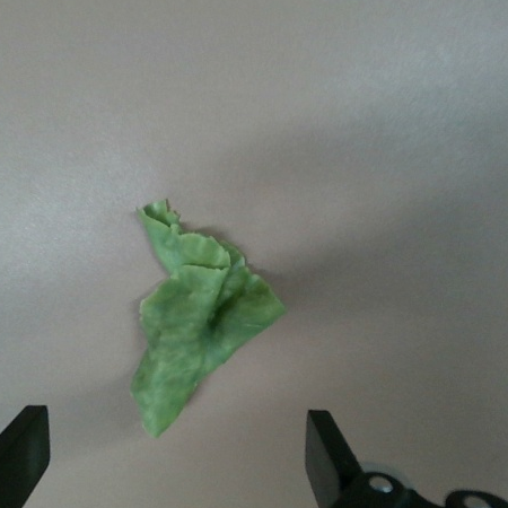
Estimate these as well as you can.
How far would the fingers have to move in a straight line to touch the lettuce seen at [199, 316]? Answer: Approx. 3.4 in
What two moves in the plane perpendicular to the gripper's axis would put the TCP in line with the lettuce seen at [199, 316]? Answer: 0.3 in to the right and 1.0 in up
